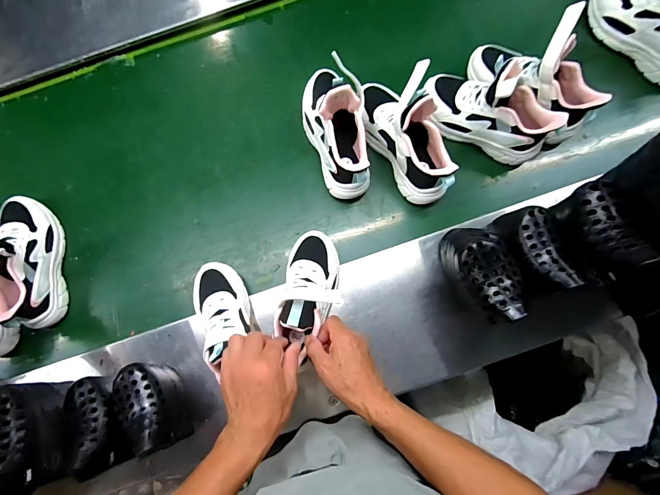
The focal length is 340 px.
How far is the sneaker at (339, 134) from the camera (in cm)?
58.2
